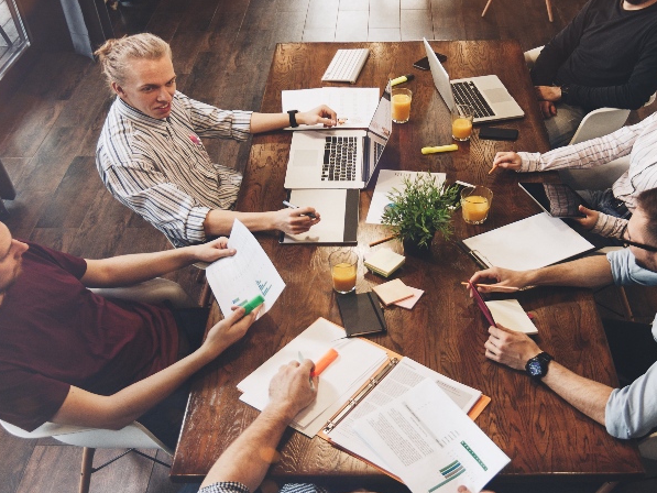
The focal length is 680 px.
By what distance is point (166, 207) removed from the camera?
2.23 metres

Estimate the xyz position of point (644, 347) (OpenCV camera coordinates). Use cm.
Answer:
(105, 33, 219)

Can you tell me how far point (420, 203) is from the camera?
196 cm

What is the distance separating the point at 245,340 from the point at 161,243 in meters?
1.66

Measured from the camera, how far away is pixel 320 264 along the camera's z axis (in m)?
2.07

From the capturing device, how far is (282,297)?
1.98m

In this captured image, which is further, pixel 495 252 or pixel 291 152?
pixel 291 152

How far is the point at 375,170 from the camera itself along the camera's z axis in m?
2.41

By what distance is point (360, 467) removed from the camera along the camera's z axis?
61.8 inches

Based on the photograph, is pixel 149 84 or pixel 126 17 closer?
pixel 149 84

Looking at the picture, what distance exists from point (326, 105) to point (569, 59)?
51.9 inches

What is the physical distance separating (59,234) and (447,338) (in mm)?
2370

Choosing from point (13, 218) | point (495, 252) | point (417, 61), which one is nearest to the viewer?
point (495, 252)

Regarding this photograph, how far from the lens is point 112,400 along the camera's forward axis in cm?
179

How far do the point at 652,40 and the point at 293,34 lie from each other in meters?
2.91

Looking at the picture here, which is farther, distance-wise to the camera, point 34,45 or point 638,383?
point 34,45

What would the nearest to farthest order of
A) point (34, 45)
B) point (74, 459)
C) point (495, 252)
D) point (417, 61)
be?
point (495, 252) < point (74, 459) < point (417, 61) < point (34, 45)

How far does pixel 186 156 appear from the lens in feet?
8.16

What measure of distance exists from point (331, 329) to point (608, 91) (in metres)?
1.84

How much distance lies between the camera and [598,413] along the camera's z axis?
1602mm

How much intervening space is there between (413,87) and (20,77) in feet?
10.2

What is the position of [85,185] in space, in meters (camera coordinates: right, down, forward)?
(-1.33, -0.33, 3.80)

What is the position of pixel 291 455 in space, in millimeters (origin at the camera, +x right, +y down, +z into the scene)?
(-87, 493, 1600)
